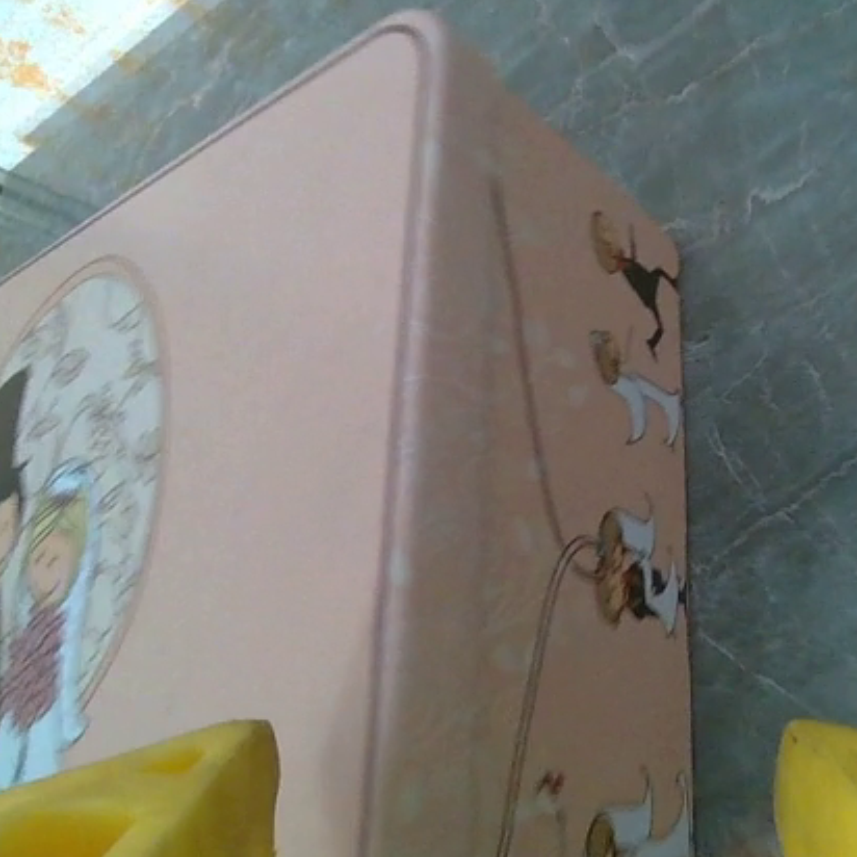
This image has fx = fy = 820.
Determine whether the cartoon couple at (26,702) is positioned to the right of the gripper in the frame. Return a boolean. false
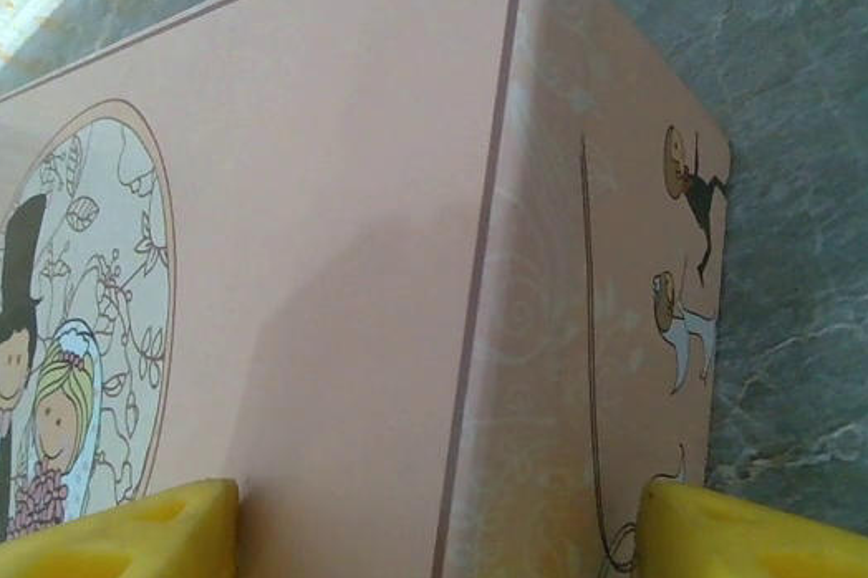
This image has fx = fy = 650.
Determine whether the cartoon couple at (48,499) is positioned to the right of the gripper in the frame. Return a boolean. false
